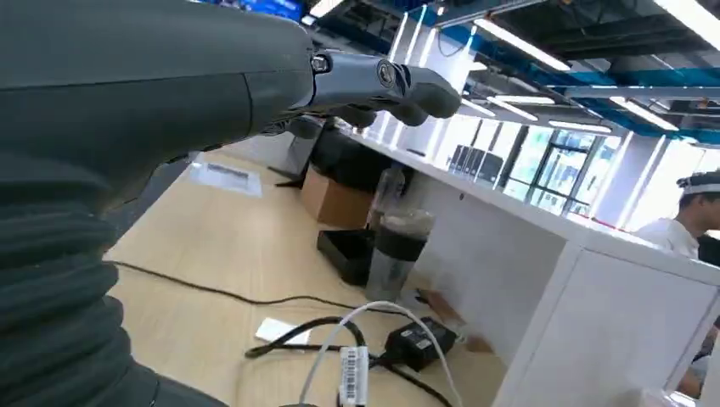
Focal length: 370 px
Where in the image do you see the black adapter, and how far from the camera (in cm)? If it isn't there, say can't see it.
(416, 340), 45 cm
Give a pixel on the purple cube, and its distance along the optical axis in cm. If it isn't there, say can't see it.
can't see it
